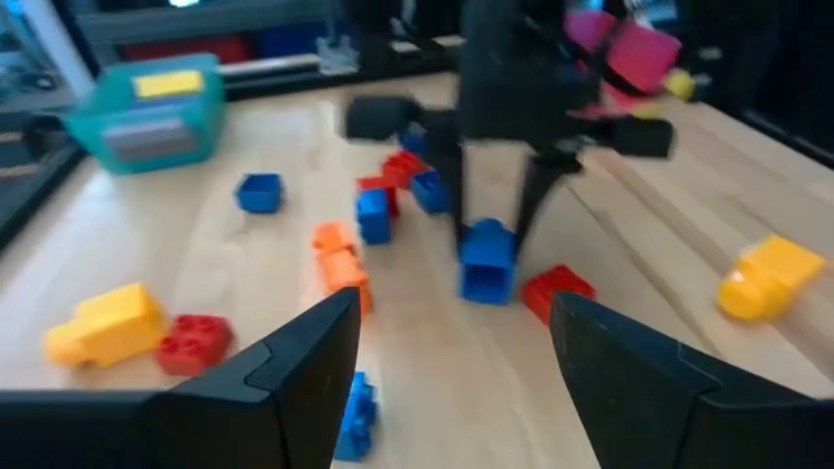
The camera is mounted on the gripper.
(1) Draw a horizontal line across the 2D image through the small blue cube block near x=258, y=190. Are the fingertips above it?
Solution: No
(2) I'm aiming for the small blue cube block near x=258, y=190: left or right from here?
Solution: Left
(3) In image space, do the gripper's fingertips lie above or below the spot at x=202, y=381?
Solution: Above
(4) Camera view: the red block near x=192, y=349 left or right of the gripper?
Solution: Left
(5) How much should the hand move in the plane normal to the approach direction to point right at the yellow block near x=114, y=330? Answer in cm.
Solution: 19.3cm to the left, 8.1cm down
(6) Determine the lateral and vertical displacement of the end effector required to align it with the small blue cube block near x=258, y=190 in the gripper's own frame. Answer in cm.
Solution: 15.6cm to the left, 3.3cm down
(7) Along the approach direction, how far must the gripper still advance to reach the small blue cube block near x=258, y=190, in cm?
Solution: 27.2cm
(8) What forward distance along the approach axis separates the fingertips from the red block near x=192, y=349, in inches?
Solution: 4.2in
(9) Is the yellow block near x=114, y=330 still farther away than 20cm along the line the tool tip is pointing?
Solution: No
